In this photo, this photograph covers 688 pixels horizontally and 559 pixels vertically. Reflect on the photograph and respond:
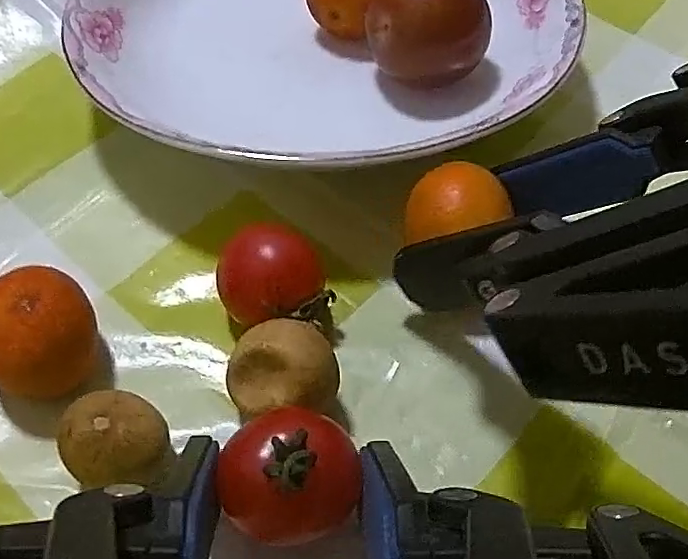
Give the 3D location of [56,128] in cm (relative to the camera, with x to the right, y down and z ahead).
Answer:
(-10.2, -5.4, 24.8)

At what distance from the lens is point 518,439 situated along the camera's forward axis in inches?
7.12

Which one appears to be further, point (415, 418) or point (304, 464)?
point (415, 418)

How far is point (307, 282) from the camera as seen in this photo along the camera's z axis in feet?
0.615

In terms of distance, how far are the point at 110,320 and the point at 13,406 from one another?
0.037m

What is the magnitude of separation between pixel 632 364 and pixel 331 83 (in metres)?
0.176

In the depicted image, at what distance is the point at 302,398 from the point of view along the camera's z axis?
0.544 feet

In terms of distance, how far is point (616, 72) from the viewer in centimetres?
26.7

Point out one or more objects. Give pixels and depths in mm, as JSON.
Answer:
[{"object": "red tomato", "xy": [288, 475], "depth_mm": 133}, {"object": "tangerine", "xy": [33, 330], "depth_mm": 169}]

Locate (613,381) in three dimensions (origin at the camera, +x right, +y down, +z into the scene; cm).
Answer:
(4.1, 1.5, 10.7)

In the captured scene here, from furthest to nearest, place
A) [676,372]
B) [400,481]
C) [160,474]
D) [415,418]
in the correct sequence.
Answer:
[415,418] → [160,474] → [400,481] → [676,372]

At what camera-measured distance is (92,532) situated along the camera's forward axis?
87mm

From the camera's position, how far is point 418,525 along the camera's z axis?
107mm

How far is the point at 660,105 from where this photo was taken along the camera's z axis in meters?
0.165

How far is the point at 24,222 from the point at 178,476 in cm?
13.5

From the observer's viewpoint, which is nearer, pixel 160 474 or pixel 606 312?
pixel 606 312

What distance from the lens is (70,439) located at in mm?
156

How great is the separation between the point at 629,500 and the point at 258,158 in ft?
0.425
